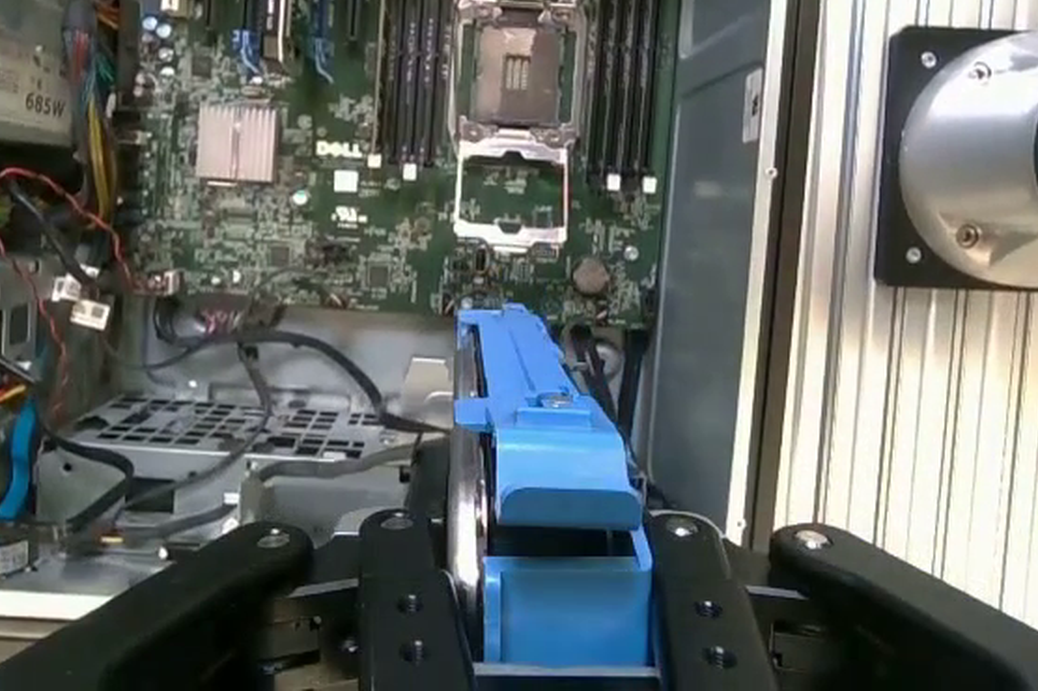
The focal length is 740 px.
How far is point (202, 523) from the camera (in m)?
0.358
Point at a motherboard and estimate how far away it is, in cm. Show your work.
Location: (402, 4)
Edge pixels: (122, 29), (673, 64)
Size in the image = √((673 − 122)² + (64 − 29)²) = 552 px
True size ≈ 31.9 cm
Distance = focal length × true size ÷ size in the image = 740 × 31.9 ÷ 552 = 42.8 cm
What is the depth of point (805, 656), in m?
0.105
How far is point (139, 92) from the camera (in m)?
0.420
